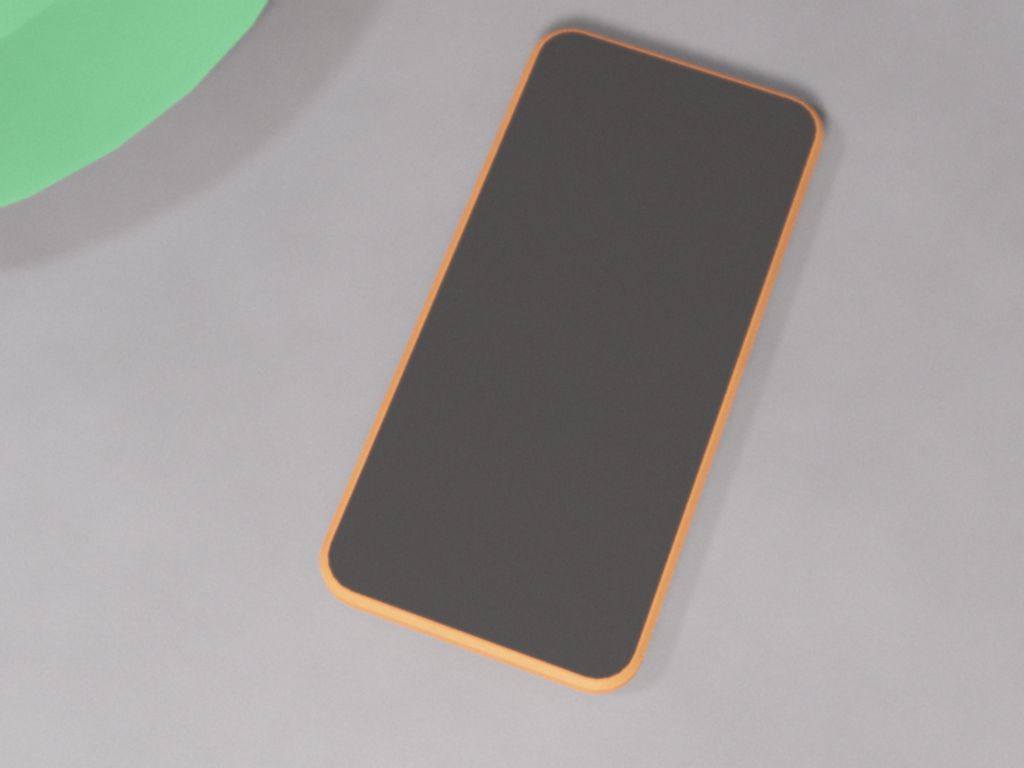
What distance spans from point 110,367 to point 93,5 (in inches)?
3.79

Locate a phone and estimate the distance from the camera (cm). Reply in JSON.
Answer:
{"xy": [575, 362], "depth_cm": 40.4}

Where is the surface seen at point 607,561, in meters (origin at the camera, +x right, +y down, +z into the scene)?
(0.021, 0.039, 0.386)

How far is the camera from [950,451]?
404 mm

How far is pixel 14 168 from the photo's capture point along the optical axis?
1.342 feet

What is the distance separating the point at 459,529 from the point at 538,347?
0.155 feet

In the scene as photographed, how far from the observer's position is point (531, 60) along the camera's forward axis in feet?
1.423

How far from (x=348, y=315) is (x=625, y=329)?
2.62 inches

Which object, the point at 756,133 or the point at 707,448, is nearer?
the point at 707,448

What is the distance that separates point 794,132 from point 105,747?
21.6cm

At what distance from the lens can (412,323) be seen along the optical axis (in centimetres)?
41.6

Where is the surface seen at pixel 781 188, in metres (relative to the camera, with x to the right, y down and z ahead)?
(0.065, -0.047, 0.420)

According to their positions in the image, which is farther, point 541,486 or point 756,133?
point 756,133

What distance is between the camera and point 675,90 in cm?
43.0

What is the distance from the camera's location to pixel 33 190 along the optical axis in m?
0.404

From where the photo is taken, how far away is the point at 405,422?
0.398 meters

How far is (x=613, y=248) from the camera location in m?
0.414

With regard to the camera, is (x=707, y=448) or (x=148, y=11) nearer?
(x=707, y=448)
